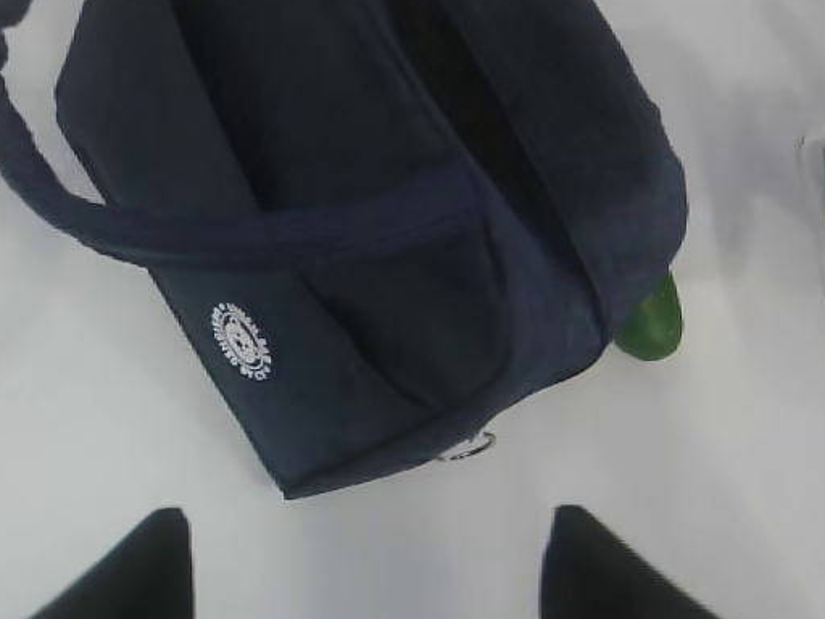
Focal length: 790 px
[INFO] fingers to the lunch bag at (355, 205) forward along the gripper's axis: 9.4 cm
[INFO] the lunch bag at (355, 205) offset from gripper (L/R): 0.3 cm to the left
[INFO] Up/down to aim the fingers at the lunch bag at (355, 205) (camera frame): up
